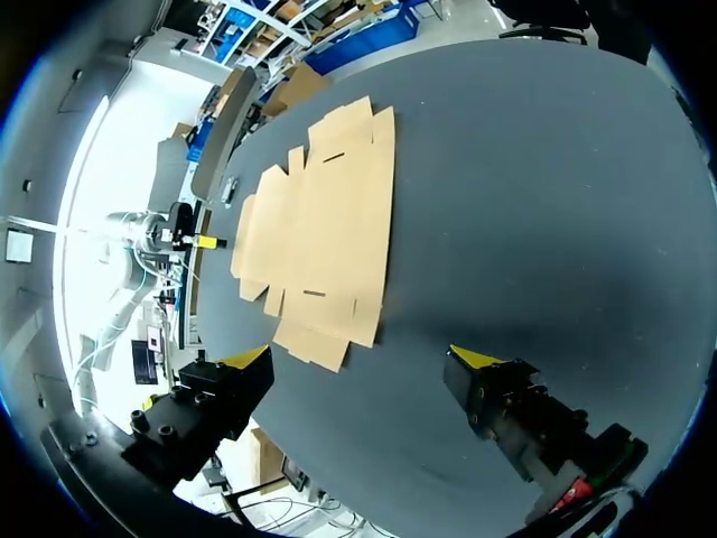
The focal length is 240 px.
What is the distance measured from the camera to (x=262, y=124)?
1.89 meters

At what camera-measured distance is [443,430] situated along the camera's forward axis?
17.1cm

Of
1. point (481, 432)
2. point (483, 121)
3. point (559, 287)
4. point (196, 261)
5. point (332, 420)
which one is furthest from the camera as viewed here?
point (196, 261)

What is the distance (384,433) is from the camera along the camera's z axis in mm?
206

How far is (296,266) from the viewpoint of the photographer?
1.084 feet

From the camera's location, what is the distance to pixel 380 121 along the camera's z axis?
261mm

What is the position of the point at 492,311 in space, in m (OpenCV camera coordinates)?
(0.105, 0.033, 0.167)

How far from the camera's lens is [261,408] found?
1.177 feet

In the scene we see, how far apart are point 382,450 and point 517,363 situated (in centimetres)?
20.7

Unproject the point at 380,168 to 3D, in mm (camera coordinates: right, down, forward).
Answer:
(22, -117, 257)

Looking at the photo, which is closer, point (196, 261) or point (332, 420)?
point (332, 420)

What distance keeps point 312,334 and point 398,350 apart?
124 mm

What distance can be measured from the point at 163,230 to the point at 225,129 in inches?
66.93

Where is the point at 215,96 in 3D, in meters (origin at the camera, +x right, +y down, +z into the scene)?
(-1.973, -2.338, 2.092)

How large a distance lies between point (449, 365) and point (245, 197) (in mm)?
571

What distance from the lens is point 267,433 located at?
34.5 cm

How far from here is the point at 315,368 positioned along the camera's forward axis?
0.28 m

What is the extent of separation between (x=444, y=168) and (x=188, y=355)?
3644mm

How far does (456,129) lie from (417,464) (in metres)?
0.35

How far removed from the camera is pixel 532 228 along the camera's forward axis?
15.2 cm

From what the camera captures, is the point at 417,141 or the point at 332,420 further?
the point at 332,420

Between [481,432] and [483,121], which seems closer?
[481,432]

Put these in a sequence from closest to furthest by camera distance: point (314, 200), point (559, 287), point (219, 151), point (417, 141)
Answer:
point (559, 287) < point (417, 141) < point (314, 200) < point (219, 151)
